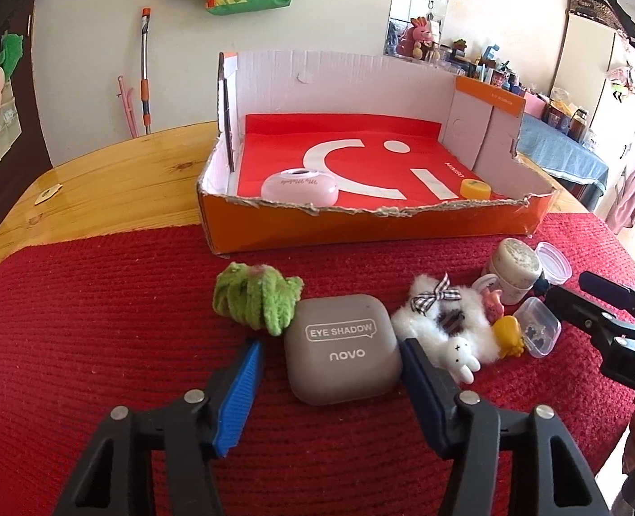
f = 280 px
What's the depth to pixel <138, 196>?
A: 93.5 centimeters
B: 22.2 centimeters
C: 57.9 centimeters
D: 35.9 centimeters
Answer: B
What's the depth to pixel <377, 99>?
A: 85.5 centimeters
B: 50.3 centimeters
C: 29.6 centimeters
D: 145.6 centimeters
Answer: C
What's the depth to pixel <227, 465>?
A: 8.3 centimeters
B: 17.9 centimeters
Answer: A
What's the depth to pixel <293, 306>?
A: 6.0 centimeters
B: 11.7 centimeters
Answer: B
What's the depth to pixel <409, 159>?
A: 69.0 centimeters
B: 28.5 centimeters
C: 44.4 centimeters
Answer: B
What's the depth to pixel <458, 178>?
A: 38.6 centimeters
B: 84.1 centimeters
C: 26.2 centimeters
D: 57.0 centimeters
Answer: C
